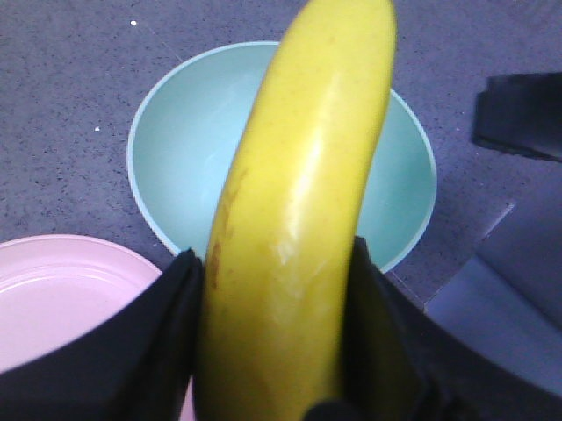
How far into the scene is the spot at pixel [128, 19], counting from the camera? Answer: 46.5 cm
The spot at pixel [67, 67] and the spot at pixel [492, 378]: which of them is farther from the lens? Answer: The spot at pixel [67, 67]
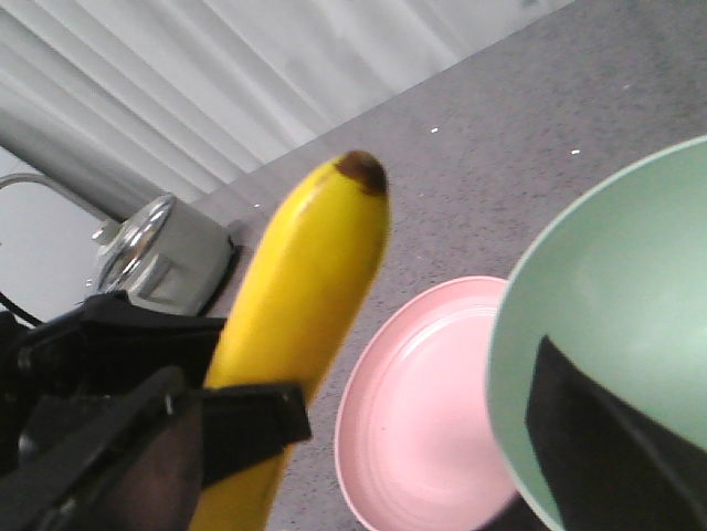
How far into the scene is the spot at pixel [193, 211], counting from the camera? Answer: 91.9 cm
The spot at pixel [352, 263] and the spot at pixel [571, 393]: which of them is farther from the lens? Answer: The spot at pixel [352, 263]
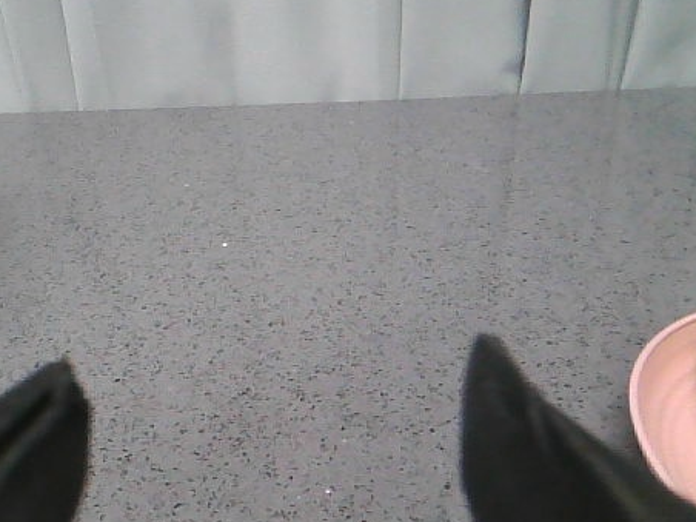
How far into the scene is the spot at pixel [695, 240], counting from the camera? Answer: 49.8 cm
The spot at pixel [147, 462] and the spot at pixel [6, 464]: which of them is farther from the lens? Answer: The spot at pixel [147, 462]
